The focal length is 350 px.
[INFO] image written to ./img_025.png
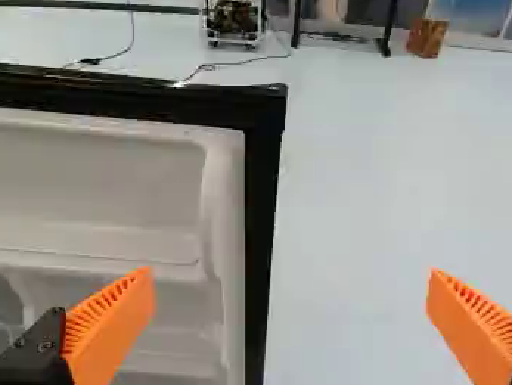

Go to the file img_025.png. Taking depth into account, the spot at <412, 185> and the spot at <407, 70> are 6.0 ft apart.
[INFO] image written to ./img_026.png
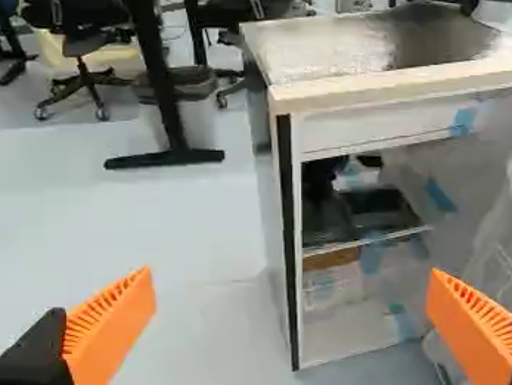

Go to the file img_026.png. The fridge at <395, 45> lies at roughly 1.9 ft from the camera.
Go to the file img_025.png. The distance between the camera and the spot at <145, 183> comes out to 1.2 ft.
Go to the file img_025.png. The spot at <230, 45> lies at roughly 11.1 ft from the camera.
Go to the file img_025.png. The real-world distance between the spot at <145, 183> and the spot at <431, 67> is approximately 11.3 ft.
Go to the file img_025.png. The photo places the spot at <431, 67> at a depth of 10.2 ft.
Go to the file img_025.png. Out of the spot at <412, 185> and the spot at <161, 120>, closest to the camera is the spot at <161, 120>.
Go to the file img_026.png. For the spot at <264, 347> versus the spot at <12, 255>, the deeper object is the spot at <12, 255>.
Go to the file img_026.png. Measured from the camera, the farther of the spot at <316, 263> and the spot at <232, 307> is the spot at <232, 307>.
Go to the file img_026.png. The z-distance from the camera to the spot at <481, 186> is 2.2 ft.
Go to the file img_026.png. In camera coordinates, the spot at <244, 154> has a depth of 5.7 ft.
